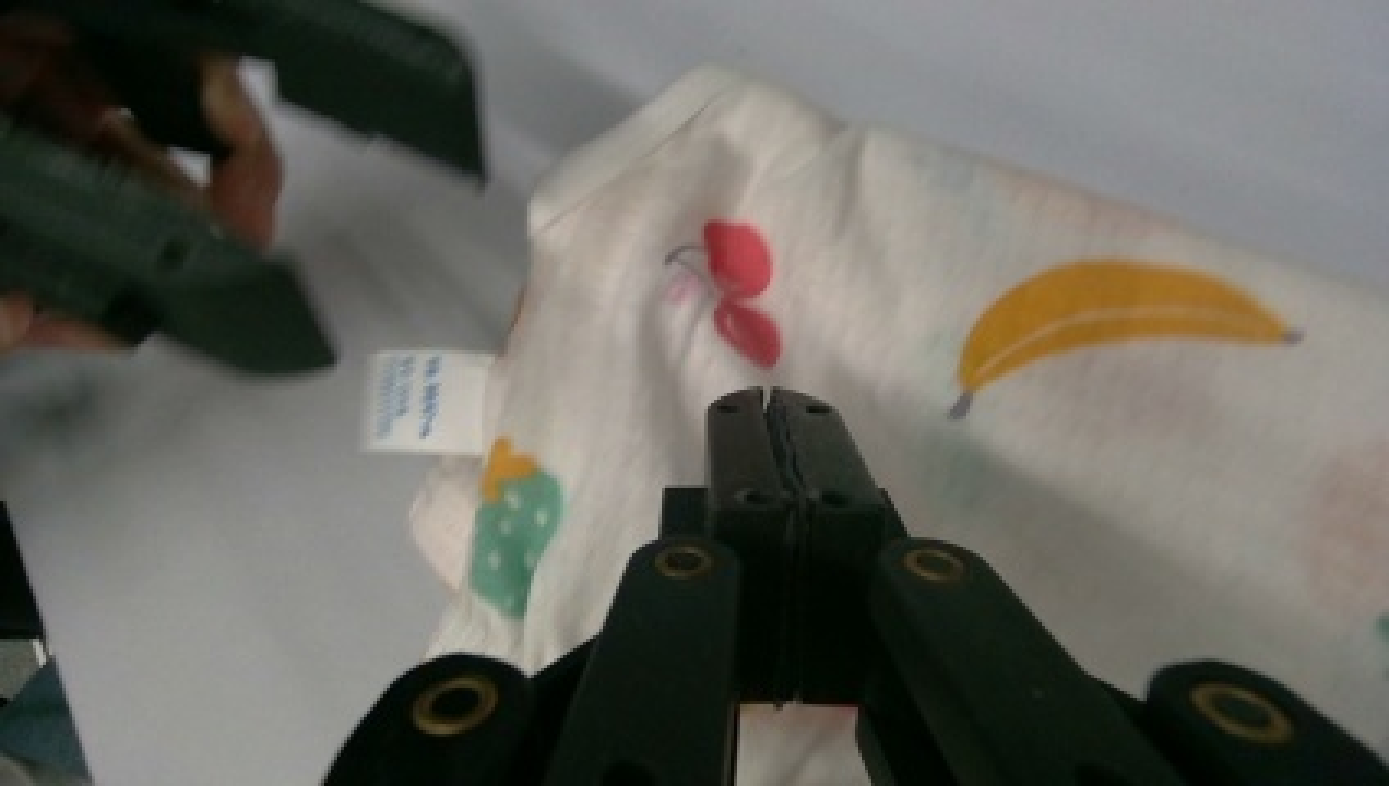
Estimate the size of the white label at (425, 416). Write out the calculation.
Real size: about 2.0 cm
Endpoints: (424, 454), (429, 353)
Apparent size = sqrt((429 - 424)^2 + (454 - 353)^2) = 101 px
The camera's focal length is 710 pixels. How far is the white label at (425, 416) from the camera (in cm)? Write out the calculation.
Depth = focal length * real size / apparent size = 710 * 2.0 / 101 = 14.1 cm
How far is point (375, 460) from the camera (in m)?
0.185
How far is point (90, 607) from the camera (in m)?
0.214
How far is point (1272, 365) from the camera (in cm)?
9.9
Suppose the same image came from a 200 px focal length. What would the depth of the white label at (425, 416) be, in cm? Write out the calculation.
Depth = focal length * real size / apparent size = 200 * 2.0 / 101 = 4.0 cm
